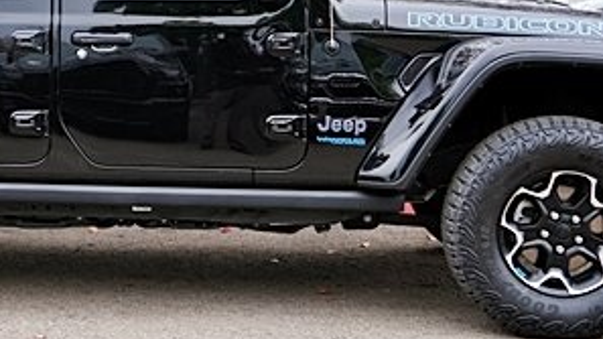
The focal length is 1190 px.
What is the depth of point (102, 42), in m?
4.546
